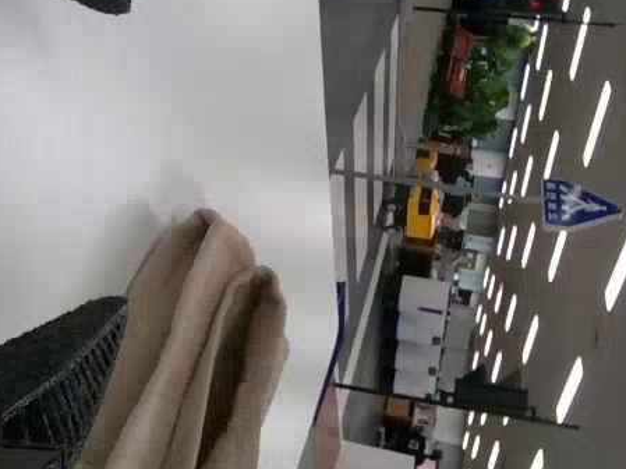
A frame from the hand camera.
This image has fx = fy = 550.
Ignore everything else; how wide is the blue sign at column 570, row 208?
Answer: Maybe 44.4 cm.
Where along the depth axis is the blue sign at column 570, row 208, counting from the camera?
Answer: Its depth is about 343.2 cm.
